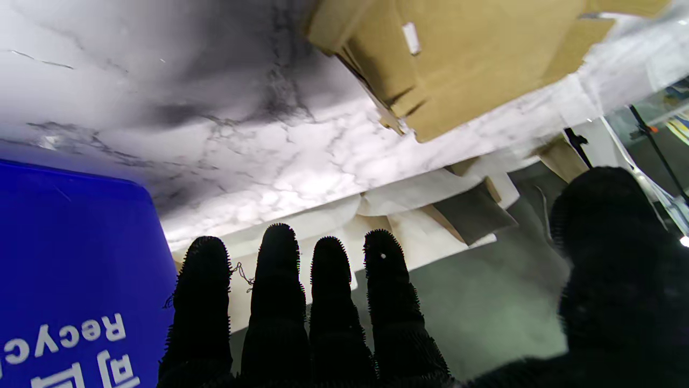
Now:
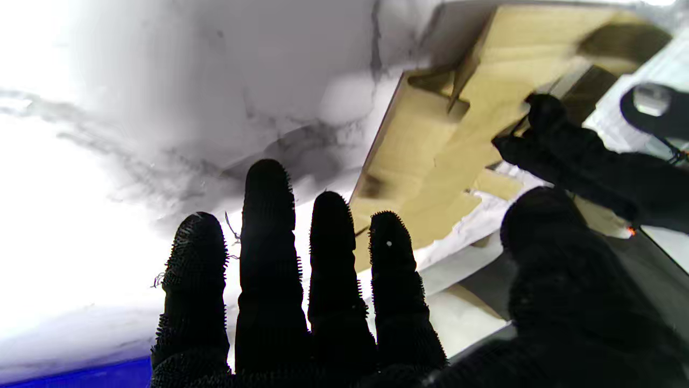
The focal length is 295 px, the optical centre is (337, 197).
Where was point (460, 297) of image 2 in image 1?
[431, 217]
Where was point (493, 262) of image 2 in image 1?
[467, 191]
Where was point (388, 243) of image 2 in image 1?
moved
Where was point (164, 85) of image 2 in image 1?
out of view
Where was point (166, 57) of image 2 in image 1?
out of view
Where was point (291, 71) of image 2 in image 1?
out of view
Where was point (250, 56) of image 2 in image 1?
out of view
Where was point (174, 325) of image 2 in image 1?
on the gripper
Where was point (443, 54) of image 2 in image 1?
out of view
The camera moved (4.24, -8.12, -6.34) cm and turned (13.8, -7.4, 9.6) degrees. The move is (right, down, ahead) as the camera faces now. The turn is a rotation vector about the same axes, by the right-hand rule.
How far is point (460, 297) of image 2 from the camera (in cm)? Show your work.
In image 1: (431, 217)
Lens distortion: small
Without the rotation = (431, 217) rotated by (-13.8, 7.4, -9.6) degrees = (489, 273)
Disparity in x = 489 - 460 = 29 px
Pixels from centre = 489 - 337 = 152 px
Depth = (focal length * move right - pixels from centre * move ahead) / disparity = (295 * 4.24 - 152 * (-6.34)) / 29 = (1250.8 - (-963.68)) / 29 = 2214.48 / 29 = 76.4 cm
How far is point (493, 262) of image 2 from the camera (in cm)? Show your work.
In image 1: (467, 191)
Lens distortion: small
Without the rotation = (467, 191) rotated by (-13.8, 7.4, -9.6) degrees = (521, 238)
Disparity in x = 521 - 493 = 28 px
Pixels from centre = 521 - 337 = 184 px
Depth = (focal length * move right - pixels from centre * move ahead) / disparity = (295 * 4.24 - 184 * (-6.34)) / 28 = (1250.8 - (-1166.56)) / 28 = 2417.36 / 28 = 86.3 cm
